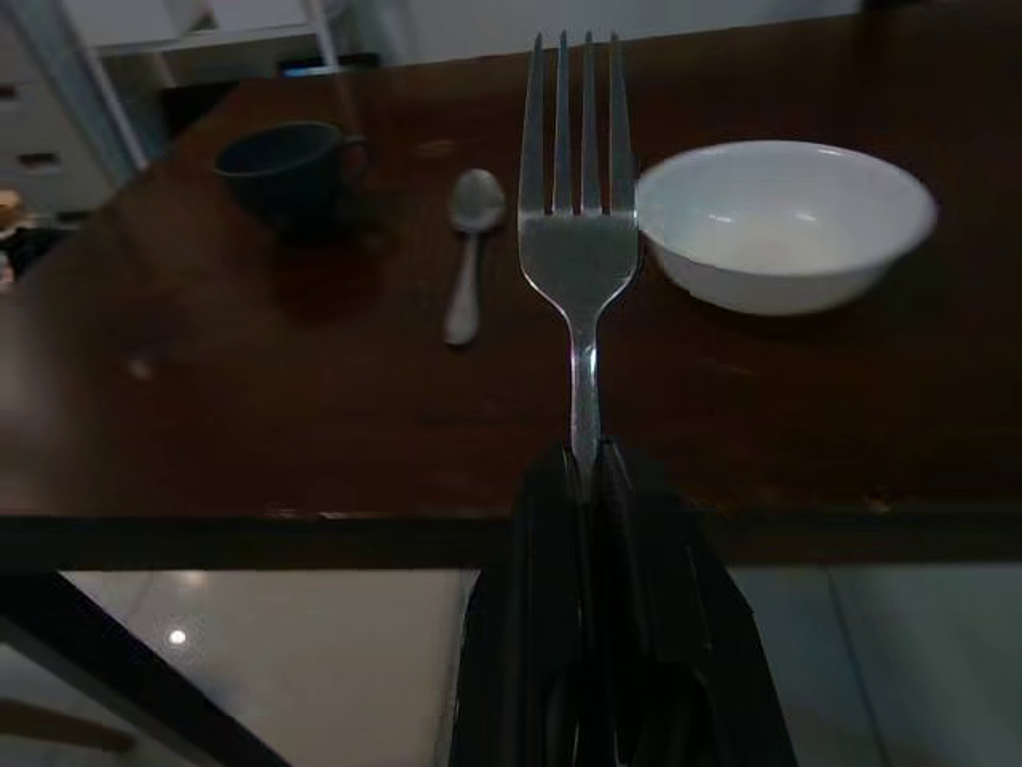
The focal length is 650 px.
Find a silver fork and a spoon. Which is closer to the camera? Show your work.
Silver fork: at (580, 256), depth ≈ 13.1 cm
Spoon: at (476, 198), depth ≈ 45.7 cm
Comparison: 13.1 < 45.7
Closer: silver fork
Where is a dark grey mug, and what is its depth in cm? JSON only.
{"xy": [281, 171], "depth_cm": 43.1}
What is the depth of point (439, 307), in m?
0.388
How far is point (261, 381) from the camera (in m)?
0.358
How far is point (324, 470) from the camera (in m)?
0.301
